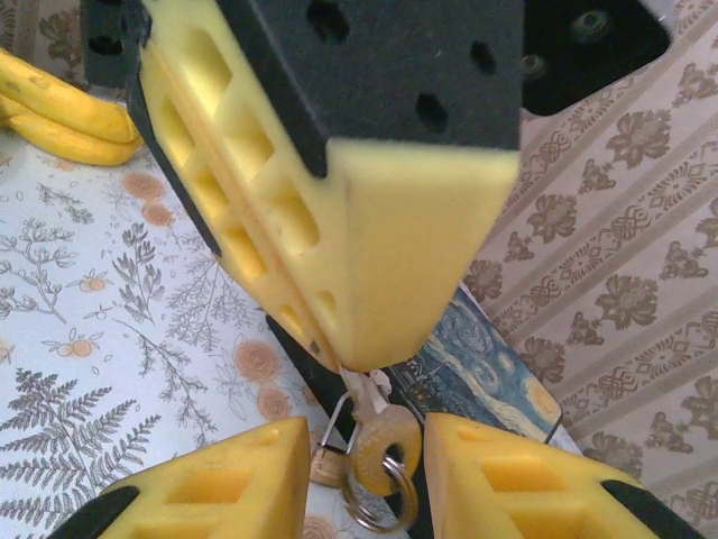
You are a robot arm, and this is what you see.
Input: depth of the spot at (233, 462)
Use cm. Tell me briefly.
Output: The depth is 7.1 centimetres.
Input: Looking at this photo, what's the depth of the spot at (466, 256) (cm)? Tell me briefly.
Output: Roughly 6.8 centimetres.
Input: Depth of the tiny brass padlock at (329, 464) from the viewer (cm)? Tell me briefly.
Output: I'd estimate 32.4 centimetres.
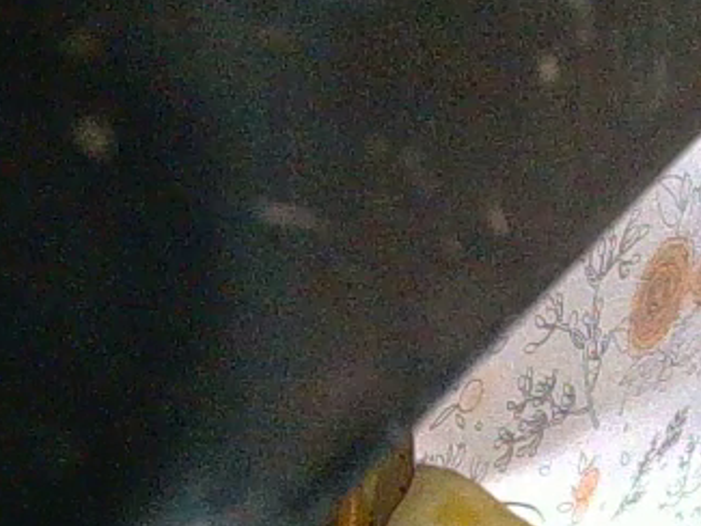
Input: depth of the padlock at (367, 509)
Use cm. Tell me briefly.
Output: The depth is 8.5 centimetres.
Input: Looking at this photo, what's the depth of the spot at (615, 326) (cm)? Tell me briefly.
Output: Roughly 25.1 centimetres.
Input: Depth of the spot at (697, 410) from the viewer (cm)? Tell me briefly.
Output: I'd estimate 33.2 centimetres.
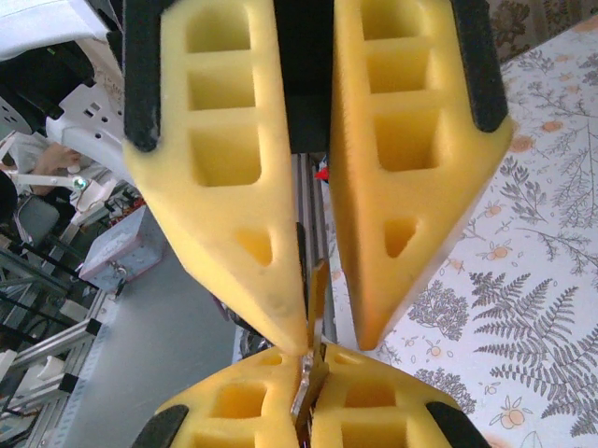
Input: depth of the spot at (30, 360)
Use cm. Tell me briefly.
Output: The depth is 76.6 centimetres.
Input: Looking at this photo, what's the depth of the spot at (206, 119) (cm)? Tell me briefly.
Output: Roughly 5.7 centimetres.
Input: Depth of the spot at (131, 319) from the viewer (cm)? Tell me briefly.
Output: I'd estimate 71.0 centimetres.
